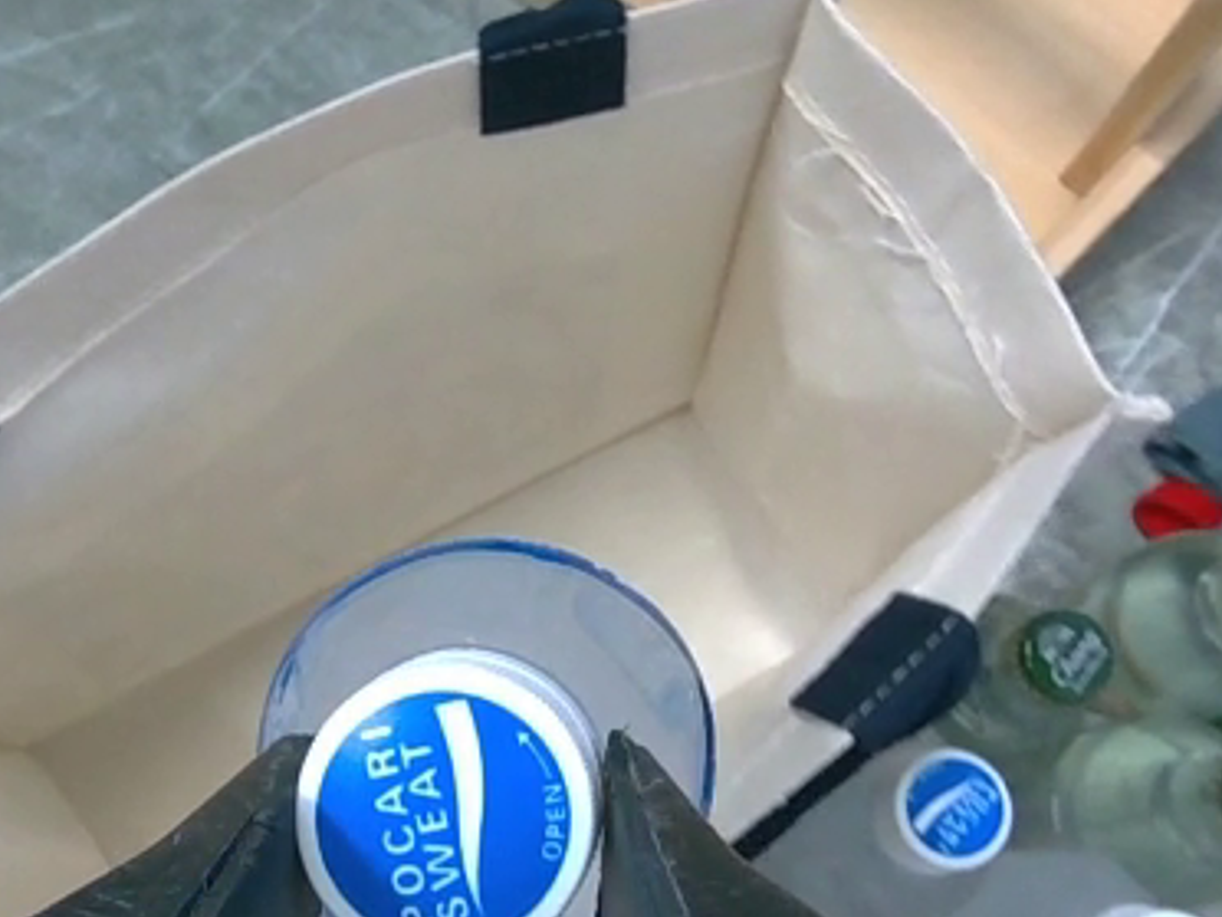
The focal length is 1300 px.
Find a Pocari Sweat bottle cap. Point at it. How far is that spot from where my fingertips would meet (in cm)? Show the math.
Where the fingertips would meet: pixel (457, 767), depth ≈ 14.9 cm
Pocari Sweat bottle cap: pixel (448, 787), depth ≈ 12.6 cm
Ahead = object depth - fingertip depth = 12.6 - 14.9 = -2.3 cm
Right of the fingertips ≈ 0.0 cm
Down from the fingertips ≈ -0.1 cm
Distance = √(ahead² + right² + down²) = √((-2.3)² + 0.0² + (-0.1)²) = 2.3 cm
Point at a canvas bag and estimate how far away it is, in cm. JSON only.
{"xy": [724, 336], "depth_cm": 47.4}
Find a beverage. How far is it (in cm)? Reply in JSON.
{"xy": [1207, 616], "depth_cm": 40.1}
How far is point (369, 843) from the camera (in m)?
0.126
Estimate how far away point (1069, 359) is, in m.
0.293
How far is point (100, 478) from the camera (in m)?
0.357
